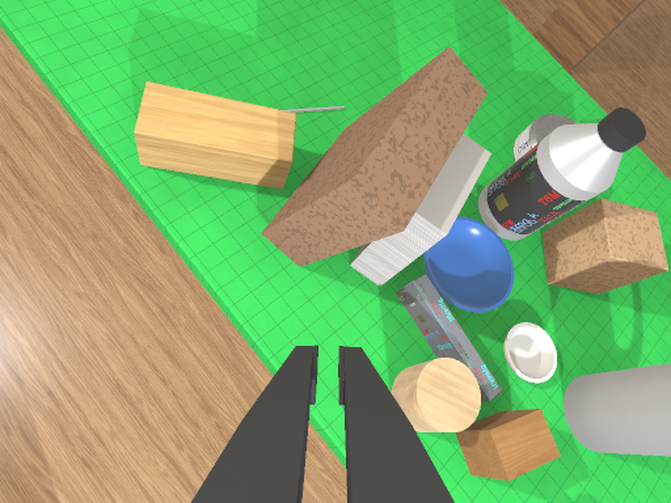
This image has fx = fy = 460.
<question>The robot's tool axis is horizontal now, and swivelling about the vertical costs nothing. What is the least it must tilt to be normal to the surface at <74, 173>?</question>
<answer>90°.</answer>
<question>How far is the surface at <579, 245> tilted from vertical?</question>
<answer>0°.</answer>
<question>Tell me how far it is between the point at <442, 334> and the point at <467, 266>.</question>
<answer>8.7 centimeters.</answer>
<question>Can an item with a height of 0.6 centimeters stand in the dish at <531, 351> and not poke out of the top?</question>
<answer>Yes.</answer>
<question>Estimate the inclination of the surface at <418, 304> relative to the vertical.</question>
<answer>1°.</answer>
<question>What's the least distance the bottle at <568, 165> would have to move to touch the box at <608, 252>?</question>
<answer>1.1 centimeters.</answer>
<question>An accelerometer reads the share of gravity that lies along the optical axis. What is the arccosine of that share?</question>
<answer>27°.</answer>
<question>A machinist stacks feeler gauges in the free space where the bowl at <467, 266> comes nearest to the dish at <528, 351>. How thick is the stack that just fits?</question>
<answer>2.4 centimeters.</answer>
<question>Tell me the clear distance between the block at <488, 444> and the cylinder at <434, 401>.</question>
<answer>1.1 centimeters.</answer>
